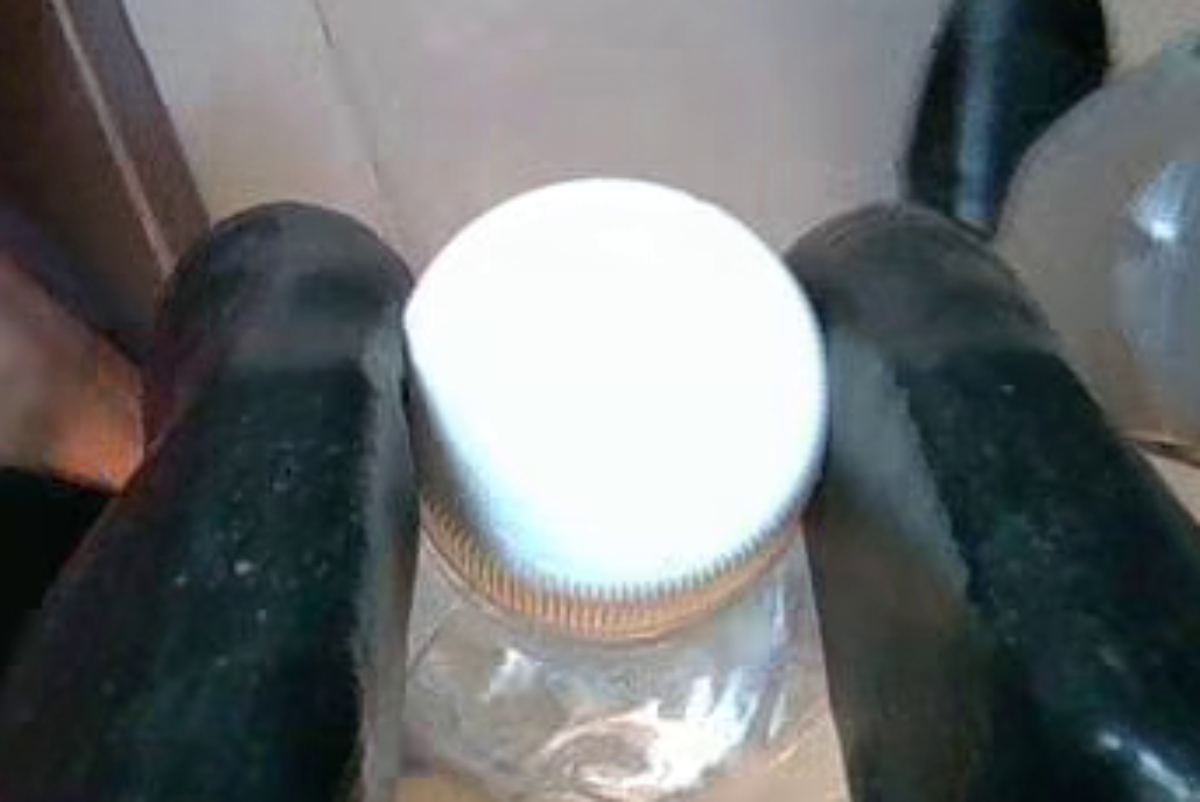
Determine whether the white cap is narrower than 50mm. (Y/N)
=> Y
